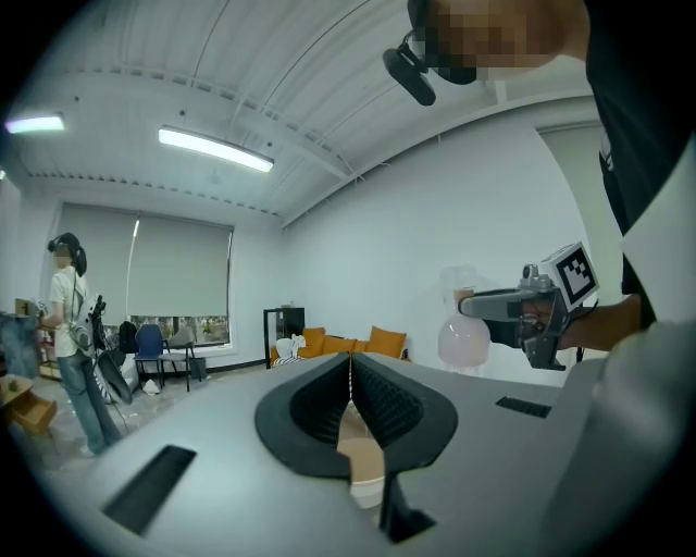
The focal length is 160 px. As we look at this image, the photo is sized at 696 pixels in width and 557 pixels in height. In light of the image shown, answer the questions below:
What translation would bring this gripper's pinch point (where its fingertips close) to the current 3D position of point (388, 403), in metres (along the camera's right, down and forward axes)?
(0.011, 0.010, -0.044)

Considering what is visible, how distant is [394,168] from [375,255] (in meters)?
1.178

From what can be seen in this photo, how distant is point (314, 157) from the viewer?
172.0 centimetres

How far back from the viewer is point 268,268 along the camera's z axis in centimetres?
334.9

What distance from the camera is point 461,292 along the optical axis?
0.645 feet

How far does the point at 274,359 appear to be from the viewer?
7.193 ft

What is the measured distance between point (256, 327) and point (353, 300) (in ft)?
7.372

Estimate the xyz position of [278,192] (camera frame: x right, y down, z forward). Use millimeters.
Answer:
(-1272, -1479, 2645)

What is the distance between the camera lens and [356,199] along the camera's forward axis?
89.88 inches

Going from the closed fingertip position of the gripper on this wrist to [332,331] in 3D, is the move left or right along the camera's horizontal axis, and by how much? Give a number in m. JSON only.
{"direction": "left", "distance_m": 0.267}

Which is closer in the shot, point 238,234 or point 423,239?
point 423,239

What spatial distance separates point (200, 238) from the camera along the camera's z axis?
8.171ft

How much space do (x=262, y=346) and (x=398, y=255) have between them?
10.331ft

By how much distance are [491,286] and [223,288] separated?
13.257ft

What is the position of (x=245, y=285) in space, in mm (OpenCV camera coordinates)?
(-2087, 243, 2951)

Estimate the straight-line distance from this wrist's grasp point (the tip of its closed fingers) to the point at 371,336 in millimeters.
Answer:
1824

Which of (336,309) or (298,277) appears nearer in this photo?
(336,309)

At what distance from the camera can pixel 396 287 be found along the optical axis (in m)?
1.754

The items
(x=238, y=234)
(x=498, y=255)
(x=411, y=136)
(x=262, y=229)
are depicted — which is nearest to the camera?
(x=498, y=255)

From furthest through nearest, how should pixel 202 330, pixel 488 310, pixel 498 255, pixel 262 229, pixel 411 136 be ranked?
pixel 262 229
pixel 202 330
pixel 411 136
pixel 498 255
pixel 488 310

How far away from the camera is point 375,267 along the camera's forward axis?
196.5 centimetres

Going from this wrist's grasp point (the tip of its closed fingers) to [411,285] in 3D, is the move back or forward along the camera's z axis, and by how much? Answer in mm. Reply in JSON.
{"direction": "forward", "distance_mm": 1525}

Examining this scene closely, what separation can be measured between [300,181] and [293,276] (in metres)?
1.875

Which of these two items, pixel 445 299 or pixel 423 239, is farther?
pixel 423 239

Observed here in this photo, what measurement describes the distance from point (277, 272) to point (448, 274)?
333.9 centimetres

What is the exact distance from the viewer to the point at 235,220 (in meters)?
2.888

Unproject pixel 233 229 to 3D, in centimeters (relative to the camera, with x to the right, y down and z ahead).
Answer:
(-240.8, -92.6, 291.6)
